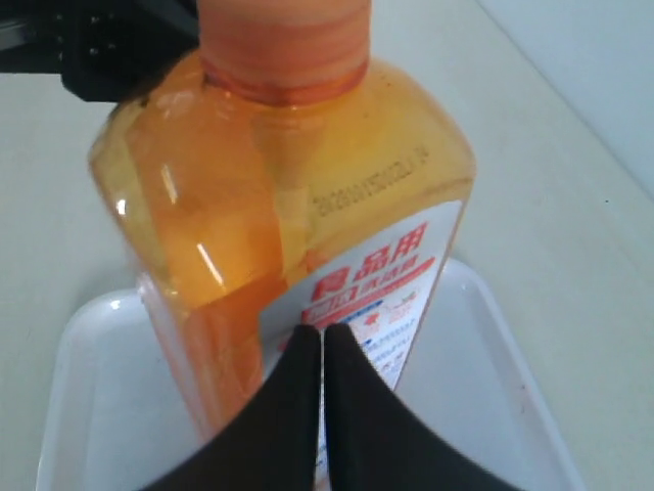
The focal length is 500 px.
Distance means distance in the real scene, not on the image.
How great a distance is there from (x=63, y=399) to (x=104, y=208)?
5.68 inches

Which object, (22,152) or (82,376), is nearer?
(82,376)

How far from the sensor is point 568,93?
1.646ft

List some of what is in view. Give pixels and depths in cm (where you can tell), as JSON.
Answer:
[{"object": "orange soap bottle", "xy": [285, 205]}, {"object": "white tray", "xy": [92, 408], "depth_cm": 27.2}]

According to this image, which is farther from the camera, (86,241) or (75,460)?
(86,241)

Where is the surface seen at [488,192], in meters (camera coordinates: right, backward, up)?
(0.133, -0.409, 0.026)

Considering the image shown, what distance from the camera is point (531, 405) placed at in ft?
0.943

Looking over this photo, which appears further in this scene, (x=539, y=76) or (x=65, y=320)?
(x=539, y=76)

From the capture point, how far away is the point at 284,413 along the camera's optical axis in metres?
0.078

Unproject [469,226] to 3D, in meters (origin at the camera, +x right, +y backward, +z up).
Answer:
(0.109, -0.382, -0.001)

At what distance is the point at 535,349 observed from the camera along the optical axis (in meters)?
0.316

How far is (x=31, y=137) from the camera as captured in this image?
0.410 meters

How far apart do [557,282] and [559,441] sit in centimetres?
11.5

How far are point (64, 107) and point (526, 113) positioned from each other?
1.384 ft

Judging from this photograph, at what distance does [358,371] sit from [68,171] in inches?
14.40

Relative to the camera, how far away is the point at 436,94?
0.500 meters

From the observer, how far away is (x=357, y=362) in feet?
0.308

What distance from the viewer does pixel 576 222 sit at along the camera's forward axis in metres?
0.395
